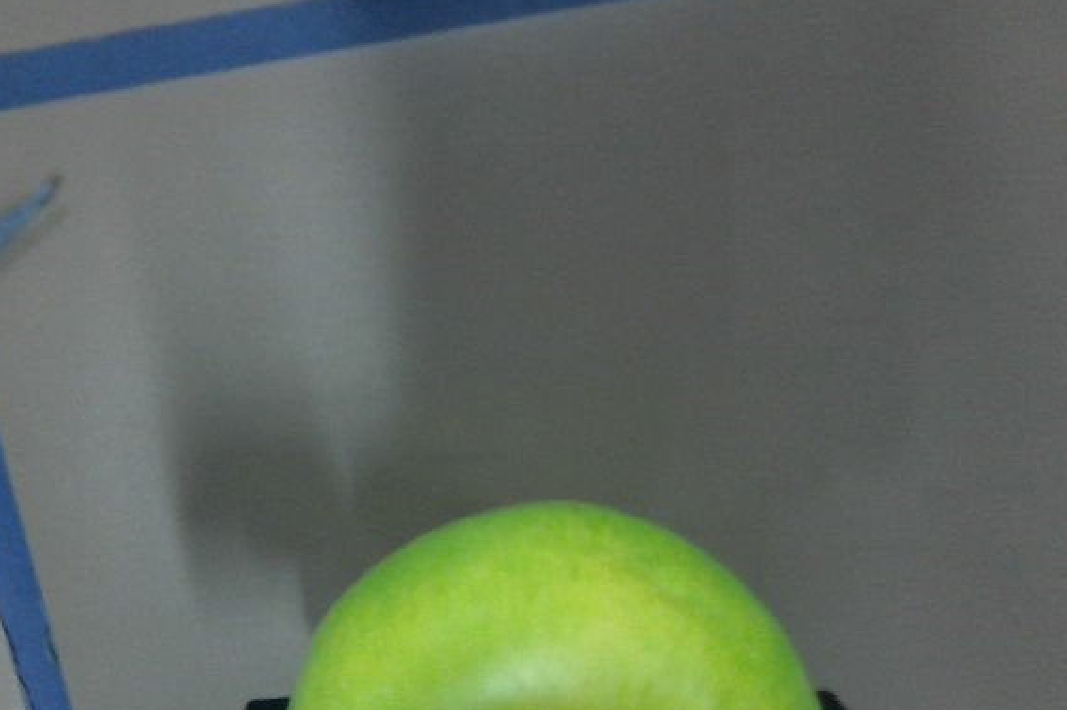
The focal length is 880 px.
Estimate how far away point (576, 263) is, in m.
0.164
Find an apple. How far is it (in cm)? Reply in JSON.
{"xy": [548, 682], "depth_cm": 12.0}
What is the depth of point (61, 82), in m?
0.158
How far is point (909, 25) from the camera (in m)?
0.155
